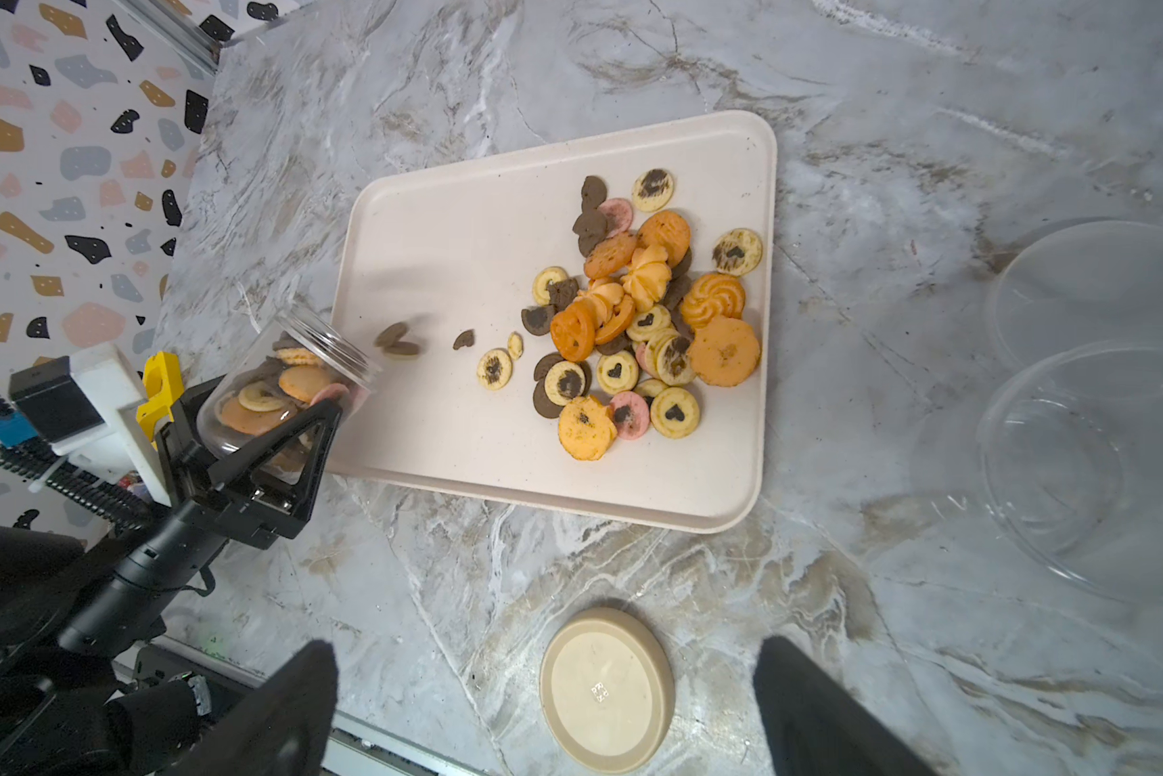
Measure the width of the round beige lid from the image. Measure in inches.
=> 3.2
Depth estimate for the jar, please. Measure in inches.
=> 12.0
